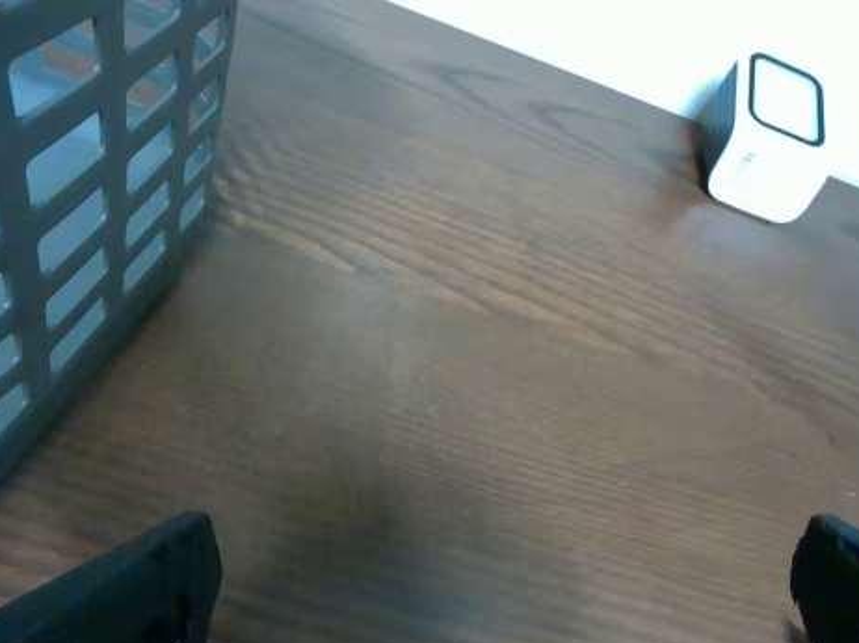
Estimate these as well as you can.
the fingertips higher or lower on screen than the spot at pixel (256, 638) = Higher.
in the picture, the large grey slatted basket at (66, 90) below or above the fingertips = Above.
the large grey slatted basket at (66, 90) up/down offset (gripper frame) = 6.3 cm up.
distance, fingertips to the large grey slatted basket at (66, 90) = 13.1 cm.
